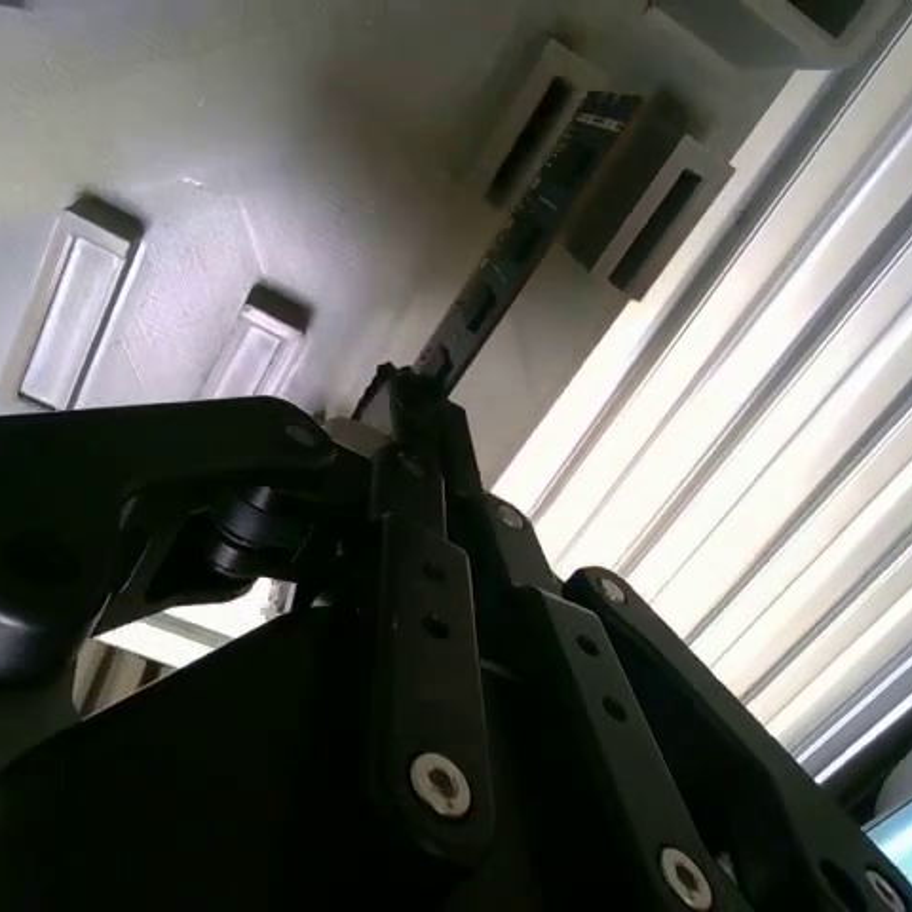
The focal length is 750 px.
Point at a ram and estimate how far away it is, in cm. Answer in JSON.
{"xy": [513, 249], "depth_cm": 15.2}
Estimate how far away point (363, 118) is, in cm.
17.6
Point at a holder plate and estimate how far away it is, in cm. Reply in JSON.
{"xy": [162, 152], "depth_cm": 17.8}
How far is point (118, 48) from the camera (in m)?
0.167
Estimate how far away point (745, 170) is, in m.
0.192
